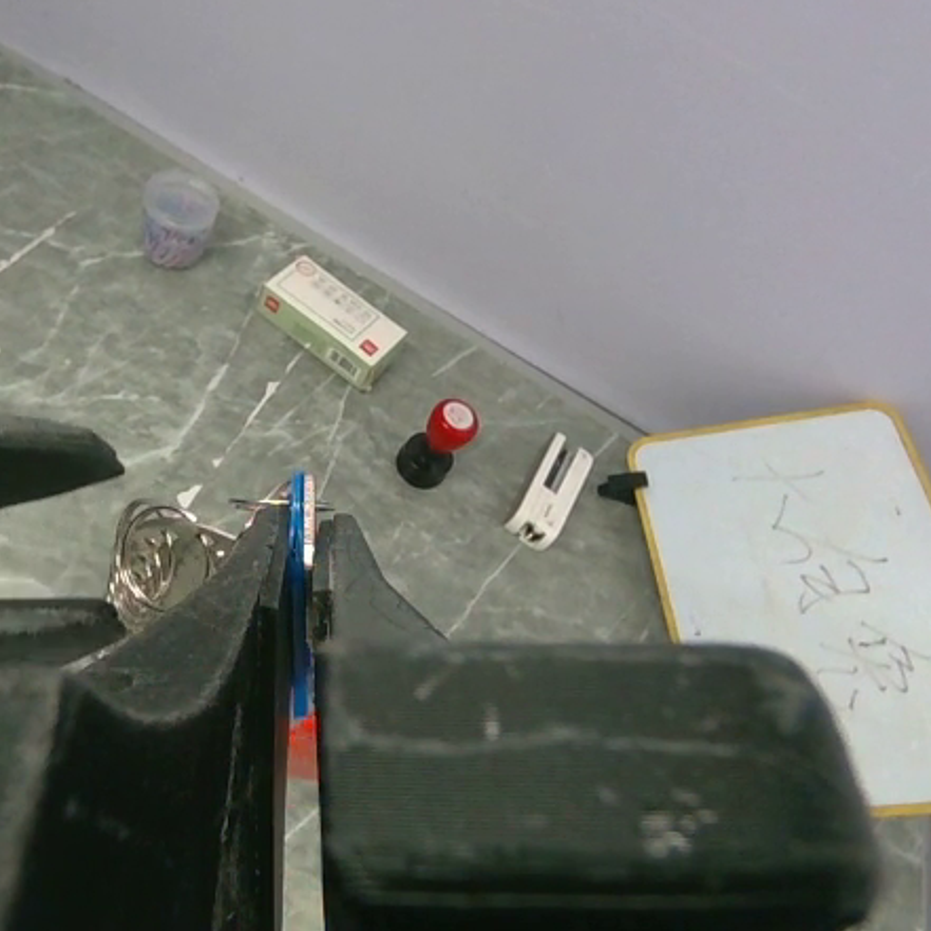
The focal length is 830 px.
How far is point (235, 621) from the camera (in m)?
0.09
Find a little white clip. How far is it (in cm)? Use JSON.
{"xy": [562, 476], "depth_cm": 66.3}
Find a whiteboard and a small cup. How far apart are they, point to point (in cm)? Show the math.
Whiteboard: pixel (801, 537), depth ≈ 62.7 cm
Small cup: pixel (182, 205), depth ≈ 65.8 cm
Difference across the image ≈ 54.1 cm
Depth difference = 65.8 − 62.7 = 3.1 cm
Straight-line distance = √(difference across the image² + depth difference²) = √(54.1² + 3.1²) = 54.2 cm
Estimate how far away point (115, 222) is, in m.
0.69
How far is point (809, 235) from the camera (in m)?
0.59
